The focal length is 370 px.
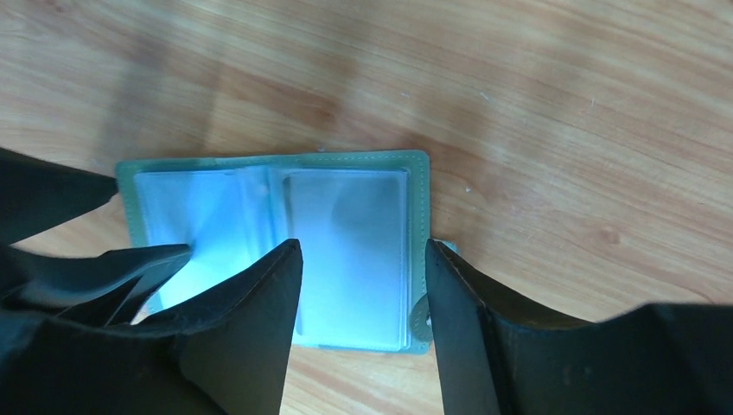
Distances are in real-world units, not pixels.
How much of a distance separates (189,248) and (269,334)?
11.1cm

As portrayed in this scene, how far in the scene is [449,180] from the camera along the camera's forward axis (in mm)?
166

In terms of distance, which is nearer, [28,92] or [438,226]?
[438,226]

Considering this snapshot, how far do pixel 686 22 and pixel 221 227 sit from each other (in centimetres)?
21.1

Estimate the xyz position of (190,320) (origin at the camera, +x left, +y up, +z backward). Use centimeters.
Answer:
(3.3, -2.2, -7.1)

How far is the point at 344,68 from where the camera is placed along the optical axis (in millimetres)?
160

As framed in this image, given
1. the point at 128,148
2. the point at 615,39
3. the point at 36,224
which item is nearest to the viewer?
the point at 615,39

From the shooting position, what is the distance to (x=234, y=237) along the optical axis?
0.19 metres

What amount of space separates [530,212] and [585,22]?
0.08 meters

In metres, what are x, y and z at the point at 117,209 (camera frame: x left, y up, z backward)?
(0.135, -0.002, -0.203)

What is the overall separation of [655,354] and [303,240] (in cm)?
15.7

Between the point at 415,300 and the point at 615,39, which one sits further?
the point at 415,300

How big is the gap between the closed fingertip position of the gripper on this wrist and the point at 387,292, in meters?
0.04

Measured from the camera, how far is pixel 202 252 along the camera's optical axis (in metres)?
0.19

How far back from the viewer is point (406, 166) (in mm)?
163

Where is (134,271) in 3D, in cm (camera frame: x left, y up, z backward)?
(8.6, -2.5, -13.9)

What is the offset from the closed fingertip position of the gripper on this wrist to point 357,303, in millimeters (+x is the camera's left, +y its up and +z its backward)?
(-3, -31, -37)

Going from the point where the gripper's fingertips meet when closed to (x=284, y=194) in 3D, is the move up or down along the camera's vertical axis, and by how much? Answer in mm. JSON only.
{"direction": "up", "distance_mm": 23}

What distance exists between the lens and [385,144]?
0.17 m

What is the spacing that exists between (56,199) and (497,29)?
204mm

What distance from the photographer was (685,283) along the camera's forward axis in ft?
0.52

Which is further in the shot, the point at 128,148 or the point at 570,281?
the point at 128,148

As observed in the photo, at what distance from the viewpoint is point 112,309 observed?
14.4cm

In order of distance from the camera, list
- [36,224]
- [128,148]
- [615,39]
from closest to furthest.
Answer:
[615,39] → [36,224] → [128,148]

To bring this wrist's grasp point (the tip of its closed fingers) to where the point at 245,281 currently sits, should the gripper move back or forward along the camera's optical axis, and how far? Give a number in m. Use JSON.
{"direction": "back", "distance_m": 0.051}

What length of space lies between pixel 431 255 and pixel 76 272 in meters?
0.11

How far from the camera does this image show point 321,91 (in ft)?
0.54
